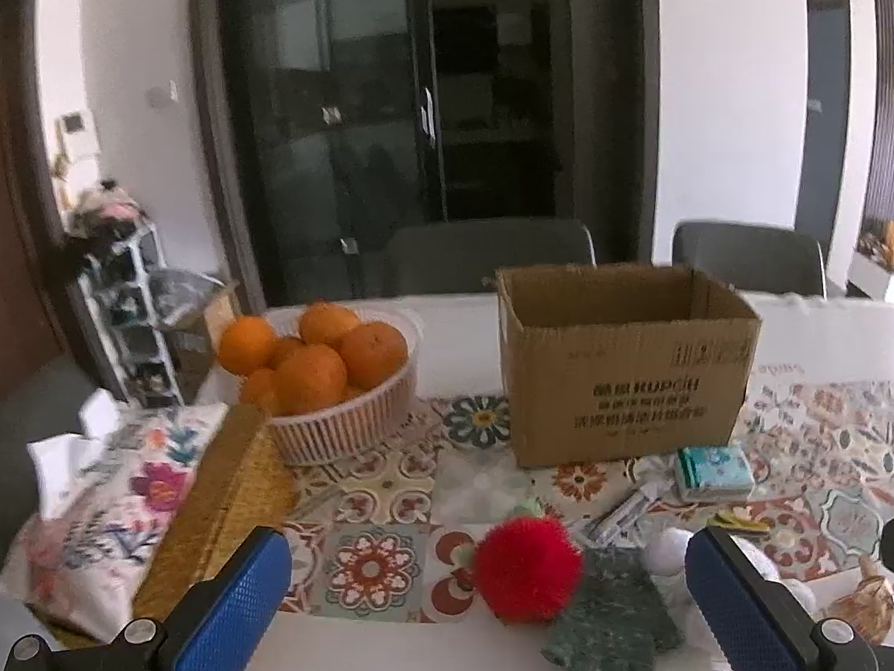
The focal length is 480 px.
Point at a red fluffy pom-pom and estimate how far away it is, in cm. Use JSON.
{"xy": [529, 568], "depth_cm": 29.4}
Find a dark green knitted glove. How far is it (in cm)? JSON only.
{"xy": [611, 625], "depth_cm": 28.9}
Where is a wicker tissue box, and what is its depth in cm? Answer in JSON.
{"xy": [214, 504], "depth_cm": 31.0}
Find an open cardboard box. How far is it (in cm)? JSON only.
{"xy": [626, 360], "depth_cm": 39.0}
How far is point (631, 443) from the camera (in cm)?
44.6
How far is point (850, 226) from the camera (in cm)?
221.4
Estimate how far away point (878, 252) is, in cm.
201.1
